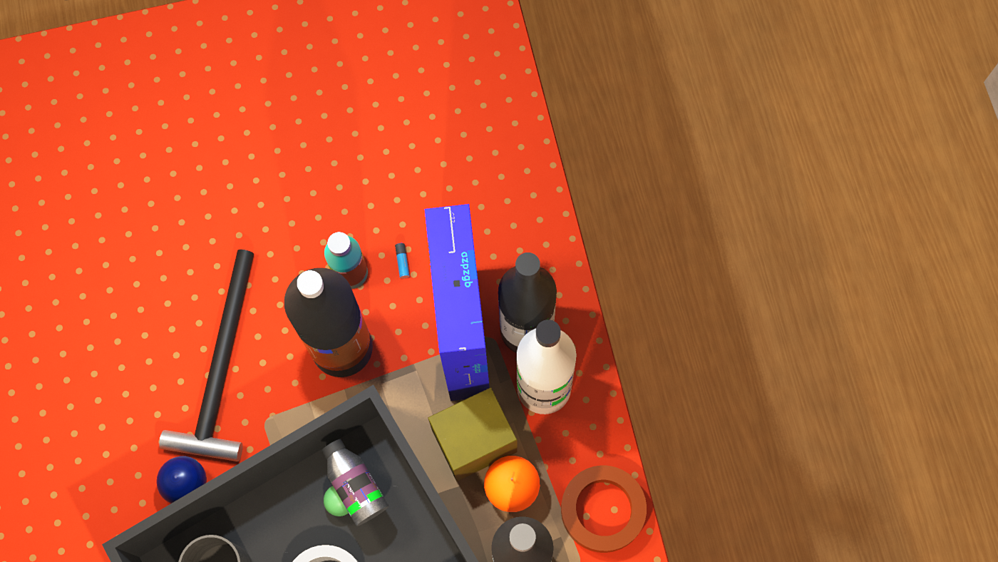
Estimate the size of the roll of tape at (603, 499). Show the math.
Real size ~ 11.5 cm
Edges: (603, 466), (603, 552)
Apparent size = 552 - 466 = 86 px
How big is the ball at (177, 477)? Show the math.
Real size ~ 6.4 cm
Edges: (157, 489), (200, 464)
Apparent size = sqrt((200 - 157)**2 + (489 - 464)**2) = 50 px
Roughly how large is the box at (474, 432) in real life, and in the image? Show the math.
Real size ~ 9.4 cm
Edges: (441, 449), (505, 418)
Apparent size = sqrt((505 - 441)**2 + (449 - 418)**2) = 71 px
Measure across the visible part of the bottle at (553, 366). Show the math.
Real size ~ 7.2 cm
Edges: (517, 366), (574, 366)
Apparent size = 574 - 517 = 57 px
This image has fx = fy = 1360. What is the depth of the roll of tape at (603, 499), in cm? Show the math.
Distance from the camera = focal length * real size / apparent size = 1360 * 11.5 / 86 = 181.9 cm
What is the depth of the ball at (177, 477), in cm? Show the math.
Distance from the camera = focal length * real size / apparent size = 1360 * 6.4 / 50 = 174.1 cm
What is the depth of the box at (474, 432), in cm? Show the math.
Distance from the camera = focal length * real size / apparent size = 1360 * 9.4 / 71 = 180.1 cm
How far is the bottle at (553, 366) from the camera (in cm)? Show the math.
Distance from the camera = focal length * real size / apparent size = 1360 * 7.2 / 57 = 171.8 cm
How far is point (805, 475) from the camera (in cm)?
272.7
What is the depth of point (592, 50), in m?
3.012
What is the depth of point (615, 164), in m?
2.931
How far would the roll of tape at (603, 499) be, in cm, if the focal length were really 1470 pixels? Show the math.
Distance from the camera = focal length * real size / apparent size = 1470 * 11.5 / 86 = 196.6 cm
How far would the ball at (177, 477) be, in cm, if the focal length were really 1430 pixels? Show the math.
Distance from the camera = focal length * real size / apparent size = 1430 * 6.4 / 50 = 183.0 cm
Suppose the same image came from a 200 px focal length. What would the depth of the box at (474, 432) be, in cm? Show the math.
Distance from the camera = focal length * real size / apparent size = 200 * 9.4 / 71 = 26.5 cm
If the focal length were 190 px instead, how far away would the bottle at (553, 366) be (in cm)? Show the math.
Distance from the camera = focal length * real size / apparent size = 190 * 7.2 / 57 = 24.0 cm
